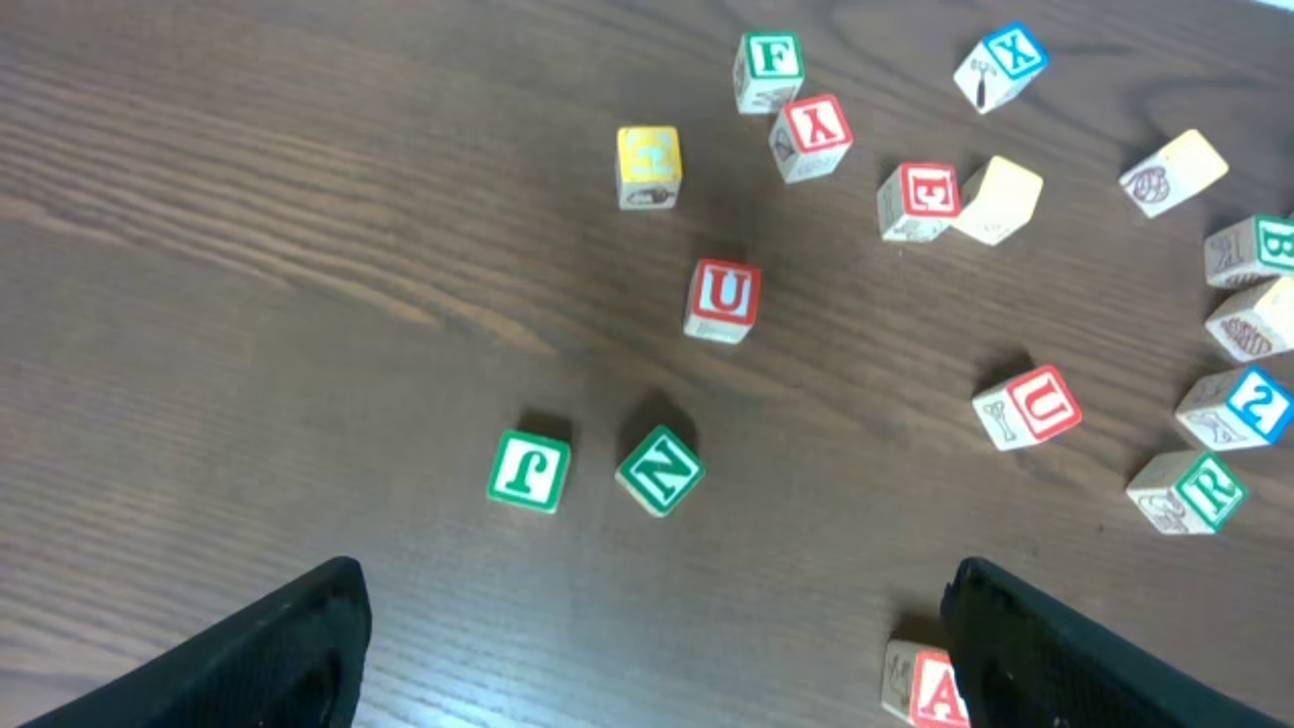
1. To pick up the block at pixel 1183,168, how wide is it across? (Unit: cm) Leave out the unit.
3.0
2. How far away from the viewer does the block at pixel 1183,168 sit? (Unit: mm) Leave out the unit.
354
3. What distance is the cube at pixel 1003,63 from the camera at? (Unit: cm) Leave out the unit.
36.0
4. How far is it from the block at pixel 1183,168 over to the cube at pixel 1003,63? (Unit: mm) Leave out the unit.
112
